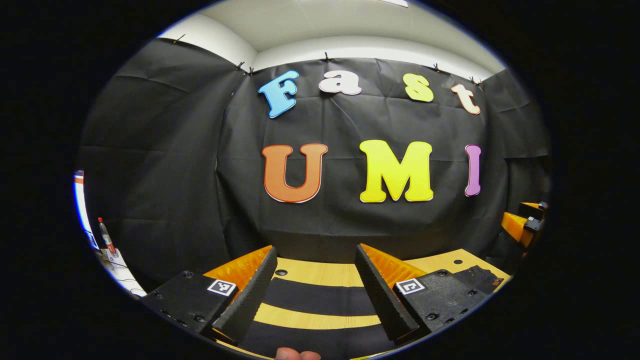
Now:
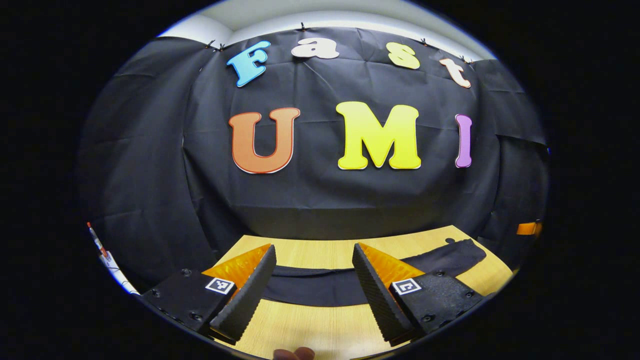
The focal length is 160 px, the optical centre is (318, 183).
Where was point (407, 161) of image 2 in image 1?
[421, 194]
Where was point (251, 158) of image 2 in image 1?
[281, 188]
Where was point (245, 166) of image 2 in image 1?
[276, 194]
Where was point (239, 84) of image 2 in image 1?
[271, 115]
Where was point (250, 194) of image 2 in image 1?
[278, 219]
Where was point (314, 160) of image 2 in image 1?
[338, 193]
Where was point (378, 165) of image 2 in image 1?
[395, 198]
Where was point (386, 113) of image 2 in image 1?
[403, 150]
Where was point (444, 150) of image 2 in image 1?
[455, 181]
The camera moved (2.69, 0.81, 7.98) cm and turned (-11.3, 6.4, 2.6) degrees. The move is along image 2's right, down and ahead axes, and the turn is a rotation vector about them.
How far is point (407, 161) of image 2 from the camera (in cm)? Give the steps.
Match in image 1: (421, 194)
Lens distortion: too large to triangulate
Estimated depth ≈ 55.4 cm
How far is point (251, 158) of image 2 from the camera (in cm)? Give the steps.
Match in image 1: (281, 188)
Lens distortion: small
Without the rotation = (281, 188) rotated by (11.3, -6.4, -2.6) degrees = (260, 158)
Disparity in x = 260 − 251 = 9 px, too small to triangulate
Estimated depth ≈ 60.9 cm
